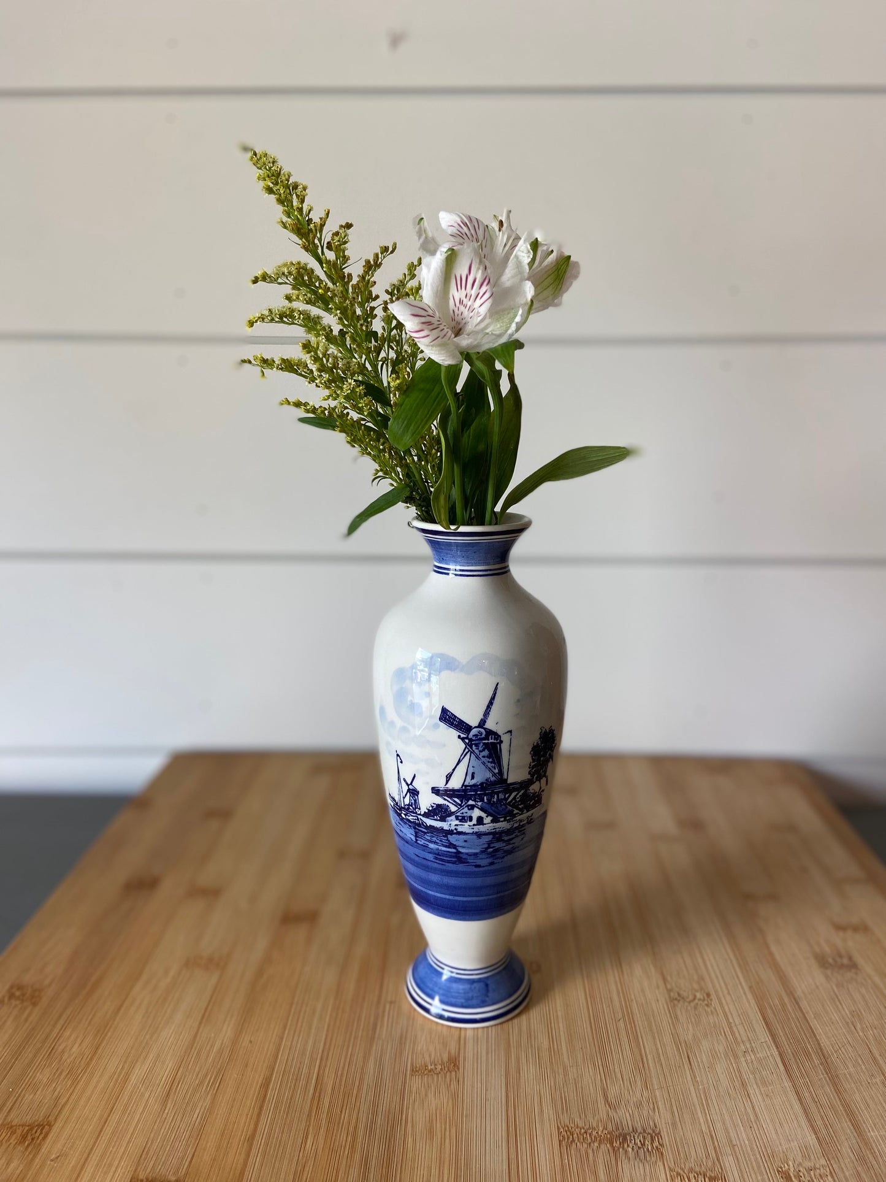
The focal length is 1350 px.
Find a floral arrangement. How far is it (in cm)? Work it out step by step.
Pixel: (420, 353)
Edges: (254, 150), (523, 494)
Size in the image = √((523 - 254)² + (494 - 150)²) = 437 px
Real size ≈ 15.2 cm
Depth = focal length × real size / size in the image = 1350 × 15.2 / 437 = 47.0 cm
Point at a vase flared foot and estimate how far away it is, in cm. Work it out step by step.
Pixel: (468, 990)
Edges: (406, 988), (528, 992)
Size in the image = √((528 - 406)² + (992 - 988)²) = 122 px
Real size ≈ 4.8 cm
Depth = focal length × real size / size in the image = 1350 × 4.8 / 122 = 53.1 cm
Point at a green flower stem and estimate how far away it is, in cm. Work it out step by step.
Pixel: (456, 448)
Edges: (444, 365), (462, 524)
Size in the image = √((462 - 444)² + (524 - 365)²) = 160 px
Real size ≈ 5.7 cm
Depth = focal length × real size / size in the image = 1350 × 5.7 / 160 = 48.1 cm
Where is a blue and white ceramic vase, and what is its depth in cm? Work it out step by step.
Pixel: (470, 761)
Edges: (466, 1024), (470, 527)
Size in the image = √((470 - 466)² + (1024 - 527)²) = 497 px
Real size ≈ 18.1 cm
Depth = focal length × real size / size in the image = 1350 × 18.1 / 497 = 49.2 cm
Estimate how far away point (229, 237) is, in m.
0.69
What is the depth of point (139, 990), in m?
0.54
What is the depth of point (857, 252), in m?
0.69
